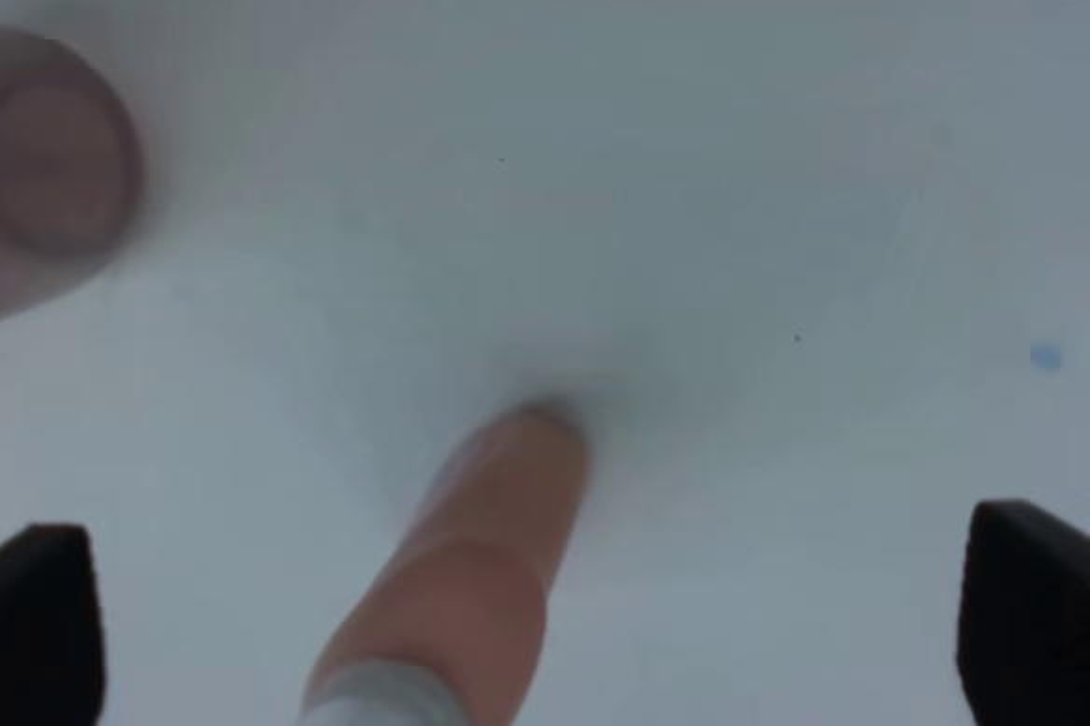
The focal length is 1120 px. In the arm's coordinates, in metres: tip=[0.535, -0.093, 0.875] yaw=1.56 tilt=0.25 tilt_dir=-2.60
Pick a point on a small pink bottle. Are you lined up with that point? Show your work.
Small pink bottle: at (30, 232)
Spot straight below the gripper: (591, 302)
Offset right in the image ~ -0.114 m
Offset up in the image ~ 0.021 m
Image right, in the arm's axes = (cos(yaw), sin(yaw)) = (cos(1.56), sin(1.56)) = (0.011, 1.000)
Image up, in the arm's axes = (-sin(yaw), cos(yaw)) = (-1.000, 0.011)
Move = offset right * image right + offset up * image up = -0.114 * (0.011, 1.000) + 0.021 * (-1.000, 0.011) = (-0.022, -0.114) m
New position = tip + move = (0.535, -0.093) + (-0.022, -0.114) = (0.513, -0.207) m
Distance to move = sqrt((-0.022)**2 + (-0.114)**2) = 0.116 m
Lined up (within 0.02 m)? 0.116 >= 0.02, so no
